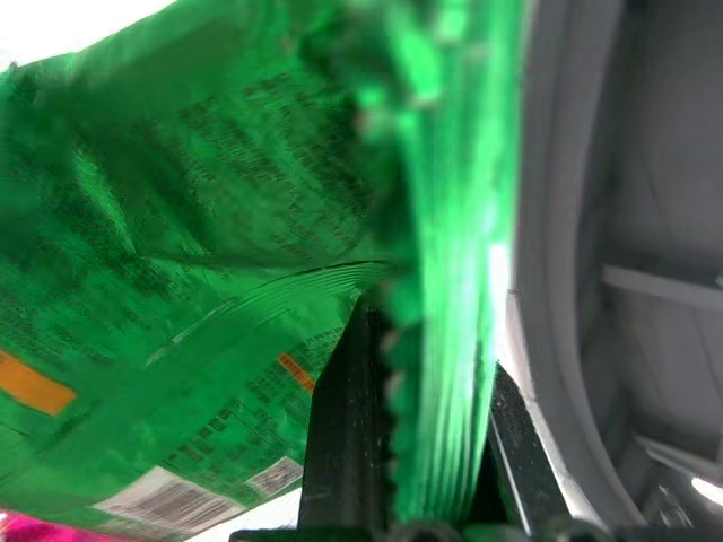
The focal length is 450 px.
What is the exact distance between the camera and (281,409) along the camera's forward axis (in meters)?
0.126

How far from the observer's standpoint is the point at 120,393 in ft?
0.386

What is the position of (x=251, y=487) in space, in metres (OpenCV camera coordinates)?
(-0.034, 0.066, 0.136)

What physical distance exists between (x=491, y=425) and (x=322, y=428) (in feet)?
0.083

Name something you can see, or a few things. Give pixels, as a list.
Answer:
- crinkled green bag (203, 260)

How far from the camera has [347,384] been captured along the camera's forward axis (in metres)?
0.070

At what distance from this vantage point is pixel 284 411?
12.6 centimetres

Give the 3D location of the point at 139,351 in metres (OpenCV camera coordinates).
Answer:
(-0.057, 0.021, 0.115)

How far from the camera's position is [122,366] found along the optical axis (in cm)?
11.4

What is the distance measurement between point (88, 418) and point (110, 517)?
1.40 inches

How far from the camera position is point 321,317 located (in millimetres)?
118

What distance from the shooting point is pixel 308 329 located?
0.119 meters

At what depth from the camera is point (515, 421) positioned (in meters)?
0.067

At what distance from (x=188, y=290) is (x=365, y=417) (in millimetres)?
66

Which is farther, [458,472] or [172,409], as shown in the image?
[172,409]

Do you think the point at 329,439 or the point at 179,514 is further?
the point at 179,514

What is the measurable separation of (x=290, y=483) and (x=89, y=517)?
0.190ft
